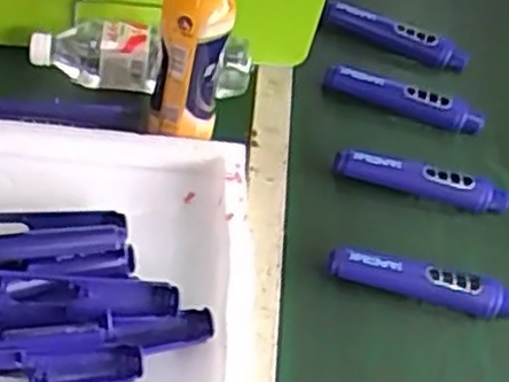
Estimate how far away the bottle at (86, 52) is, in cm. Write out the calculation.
Edge pixels: (28, 47), (161, 59)
True size ≈ 14.0 cm
Apparent size = √((161 - 28)² + (59 - 47)²) = 134 px
Focal length ≈ 830 px
Distance = focal length × true size / apparent size = 830 × 14.0 / 134 = 86.7 cm
